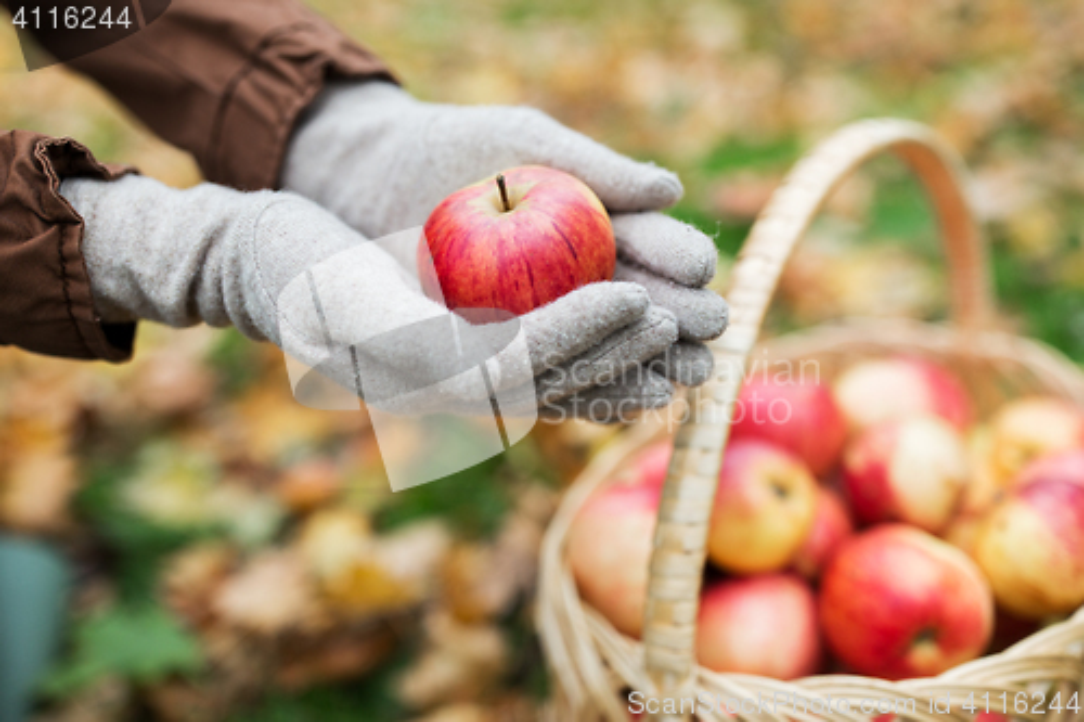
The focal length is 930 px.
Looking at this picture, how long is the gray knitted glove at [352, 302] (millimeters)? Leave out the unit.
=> 227
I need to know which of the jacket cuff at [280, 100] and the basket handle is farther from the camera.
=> jacket cuff
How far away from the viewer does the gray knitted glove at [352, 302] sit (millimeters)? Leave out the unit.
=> 326
